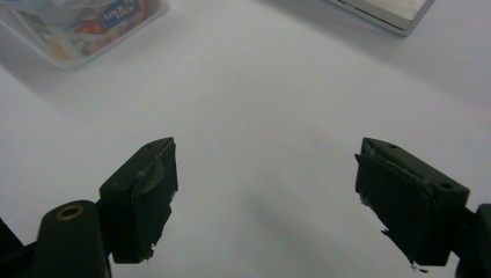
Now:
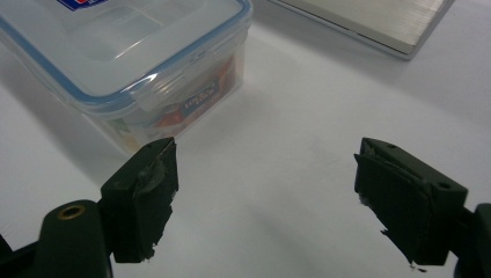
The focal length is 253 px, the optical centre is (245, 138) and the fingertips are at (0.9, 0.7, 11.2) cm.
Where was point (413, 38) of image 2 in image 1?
[411, 13]
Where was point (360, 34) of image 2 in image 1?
[358, 8]
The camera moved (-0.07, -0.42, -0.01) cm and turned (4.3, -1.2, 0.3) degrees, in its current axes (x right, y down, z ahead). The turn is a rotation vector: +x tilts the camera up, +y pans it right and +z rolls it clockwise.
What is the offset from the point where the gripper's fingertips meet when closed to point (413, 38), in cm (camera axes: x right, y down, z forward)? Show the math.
Match in image 1: (411, 13)
Lens distortion: small
With the camera's turn undone = (411, 13) rotated by (-4.3, 1.2, -0.3) degrees = (412, 33)
Shift in y = 33 - 38 = -5 px, too small to triangulate
Depth ≈ 22.7 cm
Right of the camera ≈ 15.4 cm
Down from the camera ≈ -9.1 cm
From the fingertips = (right, down, depth) - fingertips = (15.4, -9.1, 22.7) - (0.9, 0.7, 11.2) = (14.5, -9.8, 11.5) cm
Between the fingers? no
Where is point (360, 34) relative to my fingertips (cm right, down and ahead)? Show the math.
Match in image 1: (358, 8)
Lens distortion: small
With the camera's turn undone = (358, 8) rotated by (-4.3, 1.2, -0.3) degrees = (360, 29)
Shift in y = 29 - 34 = -5 px, too small to triangulate
Depth ≈ 24.2 cm
Right of the camera ≈ 11.2 cm
Down from the camera ≈ -10.1 cm
From the fingertips = (right, down, depth) - fingertips = (11.2, -10.1, 24.2) - (0.9, 0.7, 11.2) = (10.3, -10.8, 13.0) cm
Between the fingers? no
